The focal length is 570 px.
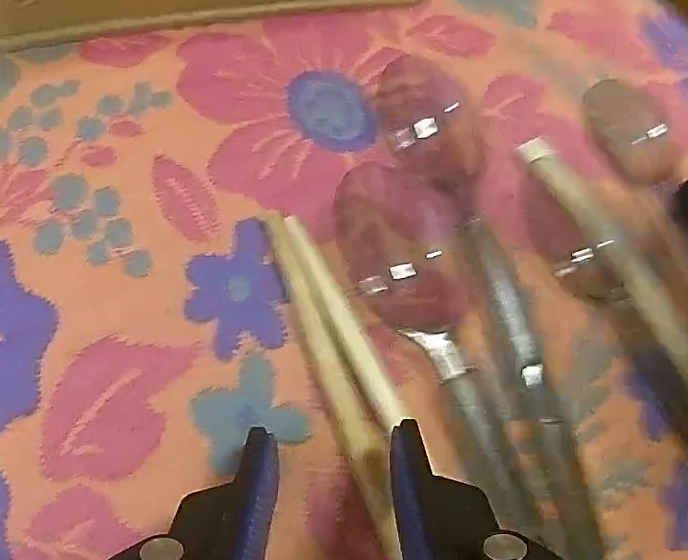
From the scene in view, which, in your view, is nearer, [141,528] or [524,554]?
[524,554]

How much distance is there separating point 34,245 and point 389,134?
0.117 metres

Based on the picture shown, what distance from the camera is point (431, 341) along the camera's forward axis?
0.501 ft

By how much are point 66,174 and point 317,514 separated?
119 millimetres

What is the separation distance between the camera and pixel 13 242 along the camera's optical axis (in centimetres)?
14.0

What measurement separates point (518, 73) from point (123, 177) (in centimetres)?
16.3

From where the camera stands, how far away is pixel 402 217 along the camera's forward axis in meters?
0.161

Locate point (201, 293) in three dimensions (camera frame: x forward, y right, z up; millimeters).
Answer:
(146, -37, -3)

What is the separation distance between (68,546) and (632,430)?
0.529 ft

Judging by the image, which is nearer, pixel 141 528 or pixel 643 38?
pixel 141 528

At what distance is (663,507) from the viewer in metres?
0.146

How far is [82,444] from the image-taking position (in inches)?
4.79

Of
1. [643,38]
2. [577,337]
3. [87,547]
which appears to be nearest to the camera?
[87,547]

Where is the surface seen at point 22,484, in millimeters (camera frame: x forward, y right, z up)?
(113, -76, -48)

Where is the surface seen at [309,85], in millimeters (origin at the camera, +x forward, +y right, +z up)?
(191, -12, 68)

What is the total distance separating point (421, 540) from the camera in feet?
0.257

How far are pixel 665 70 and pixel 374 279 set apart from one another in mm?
235

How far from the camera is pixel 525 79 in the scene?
22.2 centimetres

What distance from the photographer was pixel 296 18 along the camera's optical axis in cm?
20.8

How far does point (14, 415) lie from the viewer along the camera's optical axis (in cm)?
12.0

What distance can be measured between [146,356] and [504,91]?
0.168m

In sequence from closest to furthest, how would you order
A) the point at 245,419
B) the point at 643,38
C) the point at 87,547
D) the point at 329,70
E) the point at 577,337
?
1. the point at 87,547
2. the point at 245,419
3. the point at 577,337
4. the point at 329,70
5. the point at 643,38

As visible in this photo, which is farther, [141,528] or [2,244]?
[2,244]
